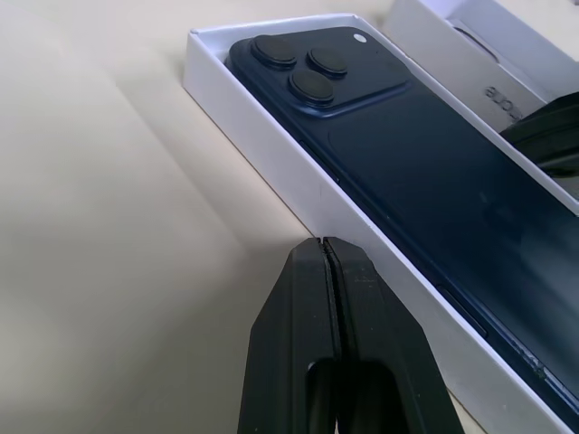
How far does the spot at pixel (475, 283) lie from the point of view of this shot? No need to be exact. Measured from the camera, the spot at pixel (475, 283) is 9 centimetres away.
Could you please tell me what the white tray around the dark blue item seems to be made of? Cardboard or stiff paper
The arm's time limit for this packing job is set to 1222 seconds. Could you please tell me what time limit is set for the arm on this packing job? 1222 seconds
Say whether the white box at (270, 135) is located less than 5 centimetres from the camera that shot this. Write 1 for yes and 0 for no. 0
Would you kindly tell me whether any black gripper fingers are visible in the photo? Yes, black gripper fingers are visible.
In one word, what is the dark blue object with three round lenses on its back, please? Phone
